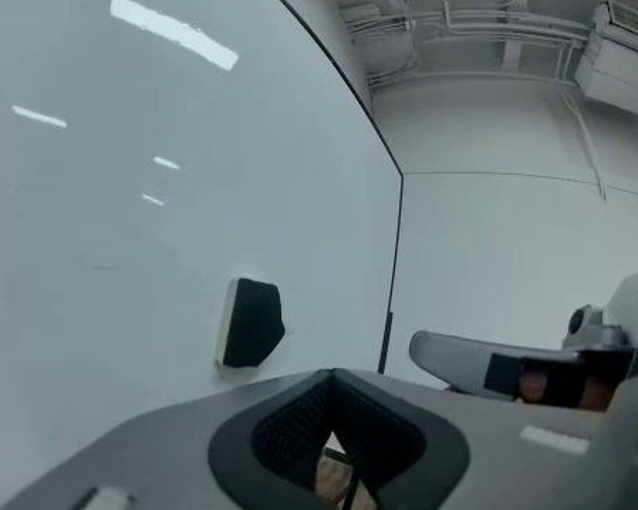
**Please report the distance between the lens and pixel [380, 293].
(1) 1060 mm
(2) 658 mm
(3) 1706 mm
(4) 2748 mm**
(2)

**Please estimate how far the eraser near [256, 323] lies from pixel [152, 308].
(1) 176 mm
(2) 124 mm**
(2)

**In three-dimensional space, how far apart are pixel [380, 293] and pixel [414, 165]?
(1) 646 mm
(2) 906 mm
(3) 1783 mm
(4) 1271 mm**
(4)

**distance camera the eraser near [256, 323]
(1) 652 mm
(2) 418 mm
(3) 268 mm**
(3)

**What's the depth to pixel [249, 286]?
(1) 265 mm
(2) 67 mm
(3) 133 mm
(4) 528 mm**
(1)

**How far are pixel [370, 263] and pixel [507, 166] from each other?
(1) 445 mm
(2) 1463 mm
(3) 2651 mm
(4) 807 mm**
(2)

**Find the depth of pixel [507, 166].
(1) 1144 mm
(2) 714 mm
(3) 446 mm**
(1)

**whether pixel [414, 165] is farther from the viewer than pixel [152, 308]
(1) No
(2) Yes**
(2)

